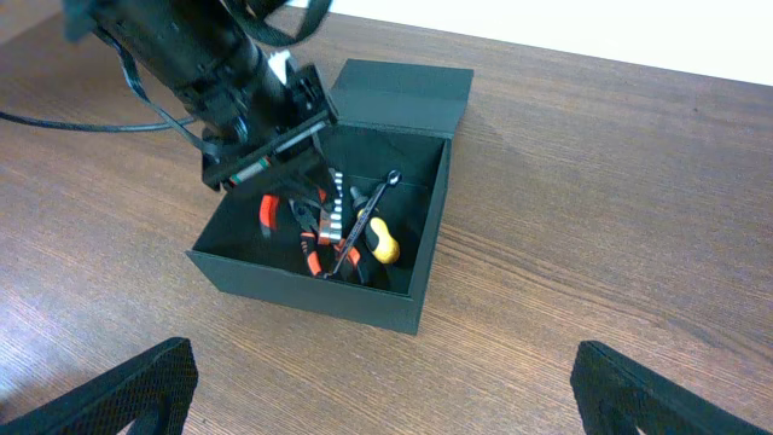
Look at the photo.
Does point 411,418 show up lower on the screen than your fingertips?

Yes.

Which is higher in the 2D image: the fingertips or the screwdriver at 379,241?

The screwdriver at 379,241.

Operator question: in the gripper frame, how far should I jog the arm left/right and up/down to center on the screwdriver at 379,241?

Left 0.2 in, then down 4.4 in.

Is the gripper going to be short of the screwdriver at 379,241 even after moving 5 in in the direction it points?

Yes.

